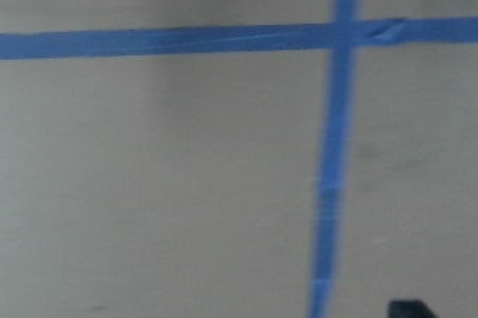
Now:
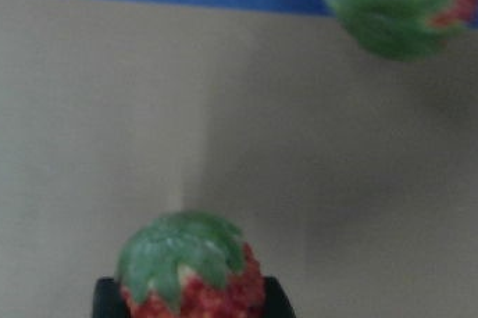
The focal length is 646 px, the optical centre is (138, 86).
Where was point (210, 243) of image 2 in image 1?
out of view
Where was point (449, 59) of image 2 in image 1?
out of view
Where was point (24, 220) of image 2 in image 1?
out of view
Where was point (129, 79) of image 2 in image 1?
out of view
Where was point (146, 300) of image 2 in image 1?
out of view
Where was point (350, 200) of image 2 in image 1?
out of view
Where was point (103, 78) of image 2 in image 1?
out of view
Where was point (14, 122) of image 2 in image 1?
out of view
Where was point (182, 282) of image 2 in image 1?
out of view
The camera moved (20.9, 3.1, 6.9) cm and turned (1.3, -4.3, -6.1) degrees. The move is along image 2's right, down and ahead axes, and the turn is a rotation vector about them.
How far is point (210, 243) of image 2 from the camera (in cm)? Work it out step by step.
In image 1: out of view, so can't triangulate
Estimated depth ≈ 13.1 cm
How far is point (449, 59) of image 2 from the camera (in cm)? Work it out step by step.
In image 1: out of view, so can't triangulate
Estimated depth ≈ 16.9 cm
